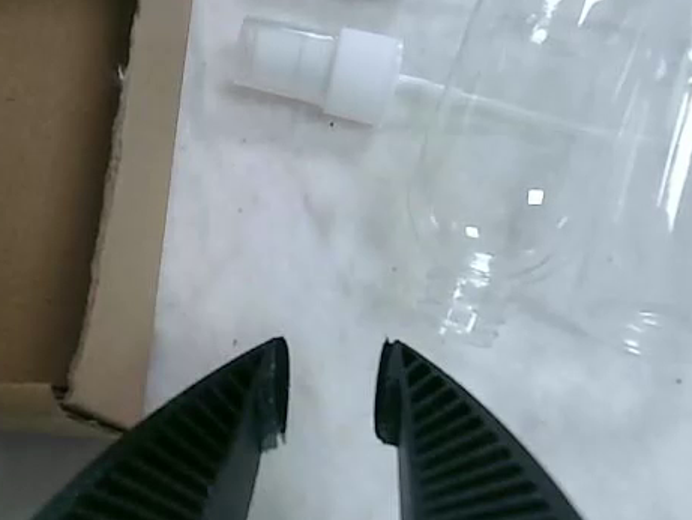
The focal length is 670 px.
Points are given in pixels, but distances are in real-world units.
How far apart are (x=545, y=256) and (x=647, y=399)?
4.3 centimetres

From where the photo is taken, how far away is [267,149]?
18.9cm

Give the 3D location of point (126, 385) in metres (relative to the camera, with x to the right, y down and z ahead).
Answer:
(-0.048, 0.027, 0.145)

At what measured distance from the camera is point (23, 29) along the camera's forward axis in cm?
19.8

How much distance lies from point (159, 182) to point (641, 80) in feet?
0.454

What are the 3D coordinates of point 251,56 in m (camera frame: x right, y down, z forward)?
(-0.026, -0.055, 0.186)

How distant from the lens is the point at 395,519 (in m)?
0.154

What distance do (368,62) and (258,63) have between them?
31mm

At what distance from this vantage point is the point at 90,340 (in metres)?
0.121

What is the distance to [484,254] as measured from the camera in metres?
0.179

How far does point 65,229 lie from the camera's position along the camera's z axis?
0.578 feet

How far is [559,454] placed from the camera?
160mm

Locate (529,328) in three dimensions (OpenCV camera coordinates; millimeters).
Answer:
(46, 17, 172)

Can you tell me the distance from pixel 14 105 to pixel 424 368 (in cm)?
13.9

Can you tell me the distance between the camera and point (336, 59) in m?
0.178

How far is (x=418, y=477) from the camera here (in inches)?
3.95

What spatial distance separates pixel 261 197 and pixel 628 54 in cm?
11.5

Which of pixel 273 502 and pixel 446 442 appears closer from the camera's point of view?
pixel 446 442

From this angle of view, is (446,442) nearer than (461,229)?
Yes

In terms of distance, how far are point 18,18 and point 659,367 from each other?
201 mm
